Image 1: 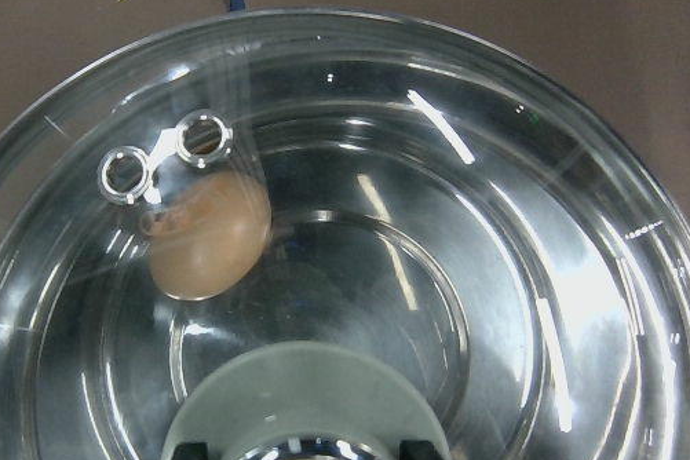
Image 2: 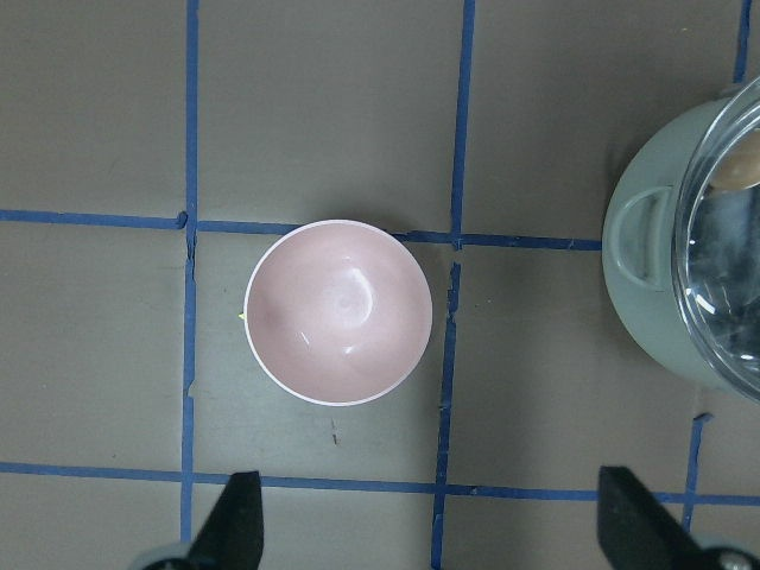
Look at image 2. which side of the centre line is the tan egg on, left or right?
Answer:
Right
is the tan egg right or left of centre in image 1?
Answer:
Left
